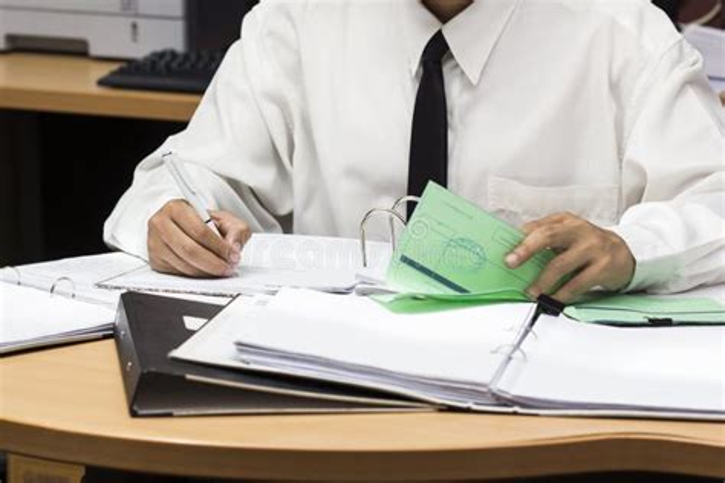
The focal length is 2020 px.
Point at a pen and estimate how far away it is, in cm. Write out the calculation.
Position in the image: (188, 190)
Endpoints: (165, 153), (219, 236)
Apparent span = sqrt((219 - 165)^2 + (236 - 153)^2) = 99 px
True span: about 10.1 cm
Depth = focal length * true span / apparent span = 2020 * 10.1 / 99 = 206.1 cm
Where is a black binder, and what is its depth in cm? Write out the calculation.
Position in the image: (207, 381)
Endpoints: (118, 344), (424, 408)
Apparent span = sqrt((424 - 118)^2 + (408 - 344)^2) = 313 px
True span: about 25.5 cm
Depth = focal length * true span / apparent span = 2020 * 25.5 / 313 = 164.6 cm
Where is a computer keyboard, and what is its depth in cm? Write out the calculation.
Position in the image: (167, 72)
Endpoints: (98, 80), (217, 66)
Apparent span = sqrt((217 - 98)^2 + (80 - 66)^2) = 120 px
True span: about 16.5 cm
Depth = focal length * true span / apparent span = 2020 * 16.5 / 120 = 277.8 cm
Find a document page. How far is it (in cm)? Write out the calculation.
Position in the image: (380, 344)
Endpoints: (217, 317), (502, 353)
Apparent span = sqrt((502 - 217)^2 + (353 - 317)^2) = 287 px
True span: about 24.1 cm
Depth = focal length * true span / apparent span = 2020 * 24.1 / 287 = 169.6 cm
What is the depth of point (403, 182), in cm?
228.8
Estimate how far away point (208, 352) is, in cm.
166.9
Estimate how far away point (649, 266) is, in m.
1.950
